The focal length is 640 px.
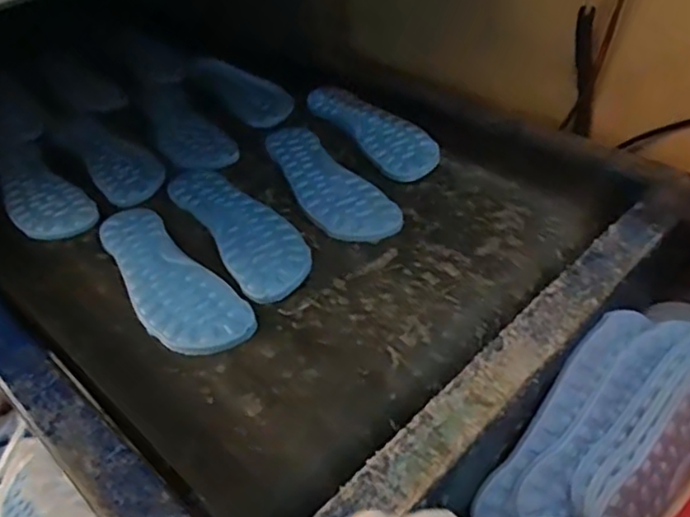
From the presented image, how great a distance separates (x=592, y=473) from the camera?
471mm

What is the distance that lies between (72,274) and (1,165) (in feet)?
1.25

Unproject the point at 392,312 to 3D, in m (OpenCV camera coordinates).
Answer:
(0.041, 0.046, 0.545)

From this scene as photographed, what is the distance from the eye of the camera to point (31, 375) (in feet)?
1.70

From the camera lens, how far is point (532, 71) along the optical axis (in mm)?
813

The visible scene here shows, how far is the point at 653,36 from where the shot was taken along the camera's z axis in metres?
0.62

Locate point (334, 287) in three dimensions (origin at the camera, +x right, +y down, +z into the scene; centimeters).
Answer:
(-1.0, 2.6, 57.9)

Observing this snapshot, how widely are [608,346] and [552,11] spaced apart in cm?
43.1

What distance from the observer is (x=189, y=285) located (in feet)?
1.93

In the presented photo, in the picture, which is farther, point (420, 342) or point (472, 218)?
point (472, 218)

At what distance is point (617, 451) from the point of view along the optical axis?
0.48 metres

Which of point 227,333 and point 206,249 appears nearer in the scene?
point 227,333

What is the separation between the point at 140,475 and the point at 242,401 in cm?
8.8

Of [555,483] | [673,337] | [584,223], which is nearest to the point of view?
[555,483]

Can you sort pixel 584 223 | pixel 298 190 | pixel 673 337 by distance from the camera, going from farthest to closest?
1. pixel 298 190
2. pixel 584 223
3. pixel 673 337

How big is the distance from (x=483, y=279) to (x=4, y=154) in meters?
0.69

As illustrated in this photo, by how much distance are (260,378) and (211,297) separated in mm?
99

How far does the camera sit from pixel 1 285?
24.60 inches

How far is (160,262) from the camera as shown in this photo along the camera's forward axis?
623mm

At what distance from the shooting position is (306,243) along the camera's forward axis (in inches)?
24.29

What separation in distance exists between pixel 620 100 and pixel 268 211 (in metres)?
0.39

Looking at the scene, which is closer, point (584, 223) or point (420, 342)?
point (420, 342)

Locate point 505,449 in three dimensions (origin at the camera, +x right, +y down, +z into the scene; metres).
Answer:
(0.123, 0.147, 0.490)
